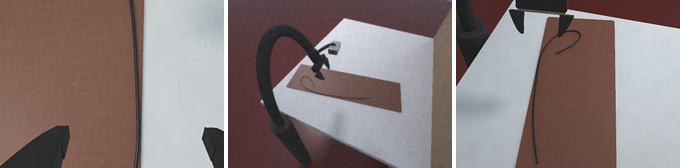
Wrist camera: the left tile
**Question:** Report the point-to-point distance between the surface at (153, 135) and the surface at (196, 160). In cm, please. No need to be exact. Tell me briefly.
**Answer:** I get 6 centimeters.

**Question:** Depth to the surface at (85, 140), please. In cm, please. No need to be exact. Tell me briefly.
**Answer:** 27 centimeters or so.

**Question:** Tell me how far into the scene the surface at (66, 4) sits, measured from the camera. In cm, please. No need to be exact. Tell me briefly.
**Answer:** Maybe 26 centimeters.

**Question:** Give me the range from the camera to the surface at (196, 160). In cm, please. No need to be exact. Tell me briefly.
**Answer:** The depth is 28 centimeters.

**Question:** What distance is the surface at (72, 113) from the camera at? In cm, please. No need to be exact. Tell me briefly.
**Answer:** 27 centimeters from the camera.

